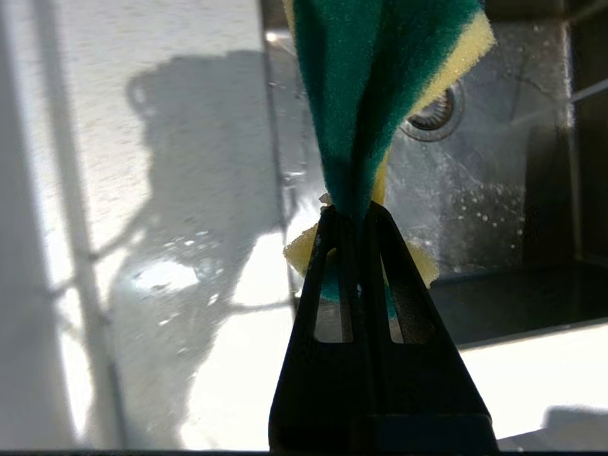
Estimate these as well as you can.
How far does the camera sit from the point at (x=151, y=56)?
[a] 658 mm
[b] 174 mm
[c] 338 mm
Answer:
c
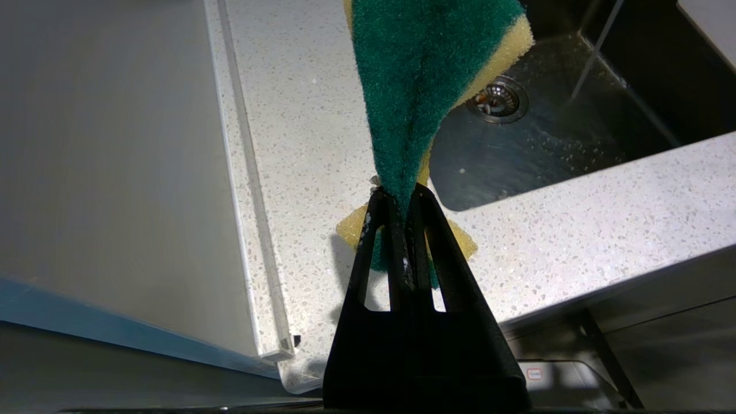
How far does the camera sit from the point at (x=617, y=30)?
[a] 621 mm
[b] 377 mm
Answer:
a
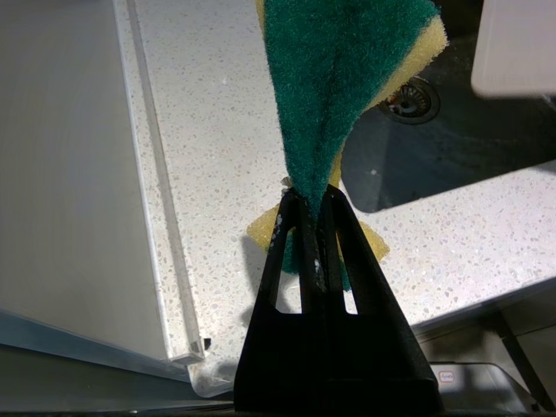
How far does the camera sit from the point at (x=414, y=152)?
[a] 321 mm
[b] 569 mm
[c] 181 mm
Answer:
b
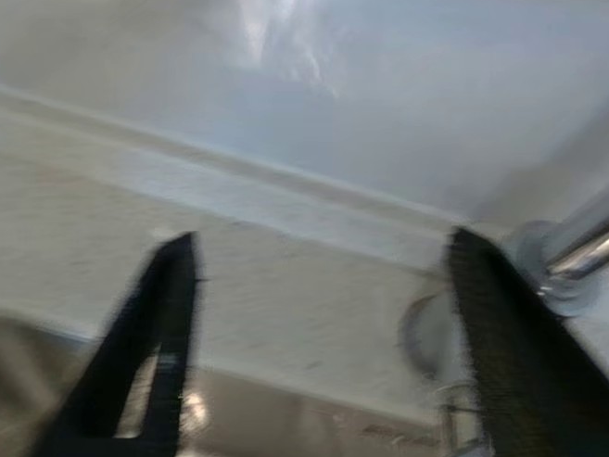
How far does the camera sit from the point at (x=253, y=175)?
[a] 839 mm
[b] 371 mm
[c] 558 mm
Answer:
b
